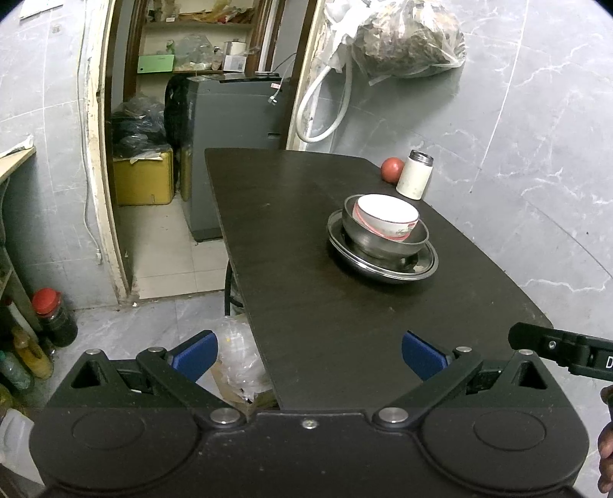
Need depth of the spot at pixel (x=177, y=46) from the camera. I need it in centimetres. 137.4 cm
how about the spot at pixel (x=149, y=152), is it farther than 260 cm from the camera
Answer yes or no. no
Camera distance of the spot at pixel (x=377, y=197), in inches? 16.0 in
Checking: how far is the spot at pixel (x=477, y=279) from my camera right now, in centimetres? 43.7 cm
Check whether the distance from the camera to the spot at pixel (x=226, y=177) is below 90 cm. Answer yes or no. yes
